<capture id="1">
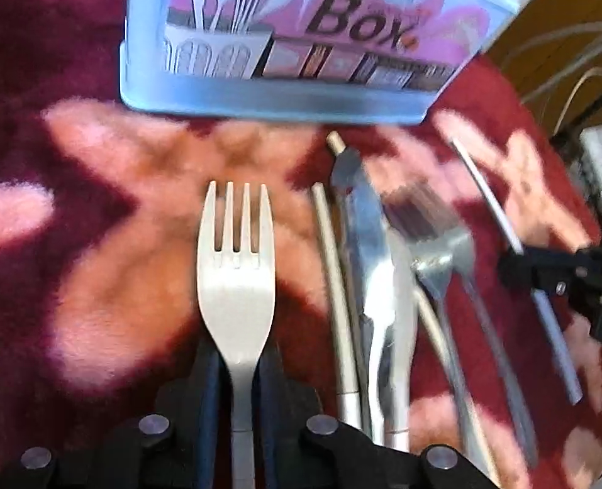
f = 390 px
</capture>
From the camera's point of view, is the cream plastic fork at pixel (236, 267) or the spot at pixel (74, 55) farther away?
The spot at pixel (74, 55).

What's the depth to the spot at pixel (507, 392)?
About 0.167 m.

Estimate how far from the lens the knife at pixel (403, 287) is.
About 0.153 m.

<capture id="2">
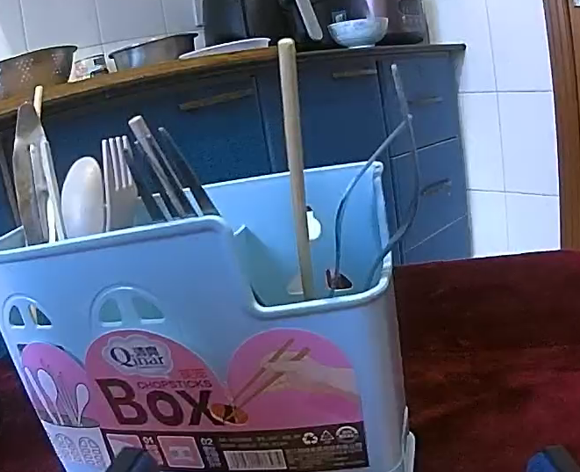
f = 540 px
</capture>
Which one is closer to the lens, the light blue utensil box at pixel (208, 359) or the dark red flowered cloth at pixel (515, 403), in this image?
The light blue utensil box.

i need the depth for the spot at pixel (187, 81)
About 0.842 m.

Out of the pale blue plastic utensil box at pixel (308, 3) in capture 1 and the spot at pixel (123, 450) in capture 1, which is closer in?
The spot at pixel (123, 450) in capture 1.

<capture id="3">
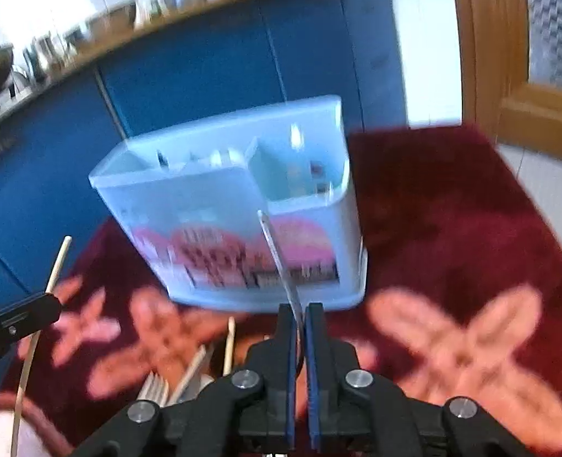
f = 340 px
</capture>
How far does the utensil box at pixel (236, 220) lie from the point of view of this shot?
About 0.216 m.

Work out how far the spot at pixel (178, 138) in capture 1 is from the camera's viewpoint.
About 0.159 m.

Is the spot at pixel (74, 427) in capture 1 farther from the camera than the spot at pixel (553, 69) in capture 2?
No.

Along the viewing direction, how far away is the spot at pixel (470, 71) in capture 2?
About 1.481 m.

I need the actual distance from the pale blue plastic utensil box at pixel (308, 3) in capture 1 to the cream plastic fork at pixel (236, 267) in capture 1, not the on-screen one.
About 0.106 m.

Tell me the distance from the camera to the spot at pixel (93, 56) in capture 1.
About 0.166 m.

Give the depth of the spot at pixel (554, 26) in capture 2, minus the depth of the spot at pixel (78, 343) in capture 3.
0.966 m.

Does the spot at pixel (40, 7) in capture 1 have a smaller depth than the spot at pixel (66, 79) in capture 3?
Yes.

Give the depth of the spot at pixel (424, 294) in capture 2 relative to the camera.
About 0.428 m.

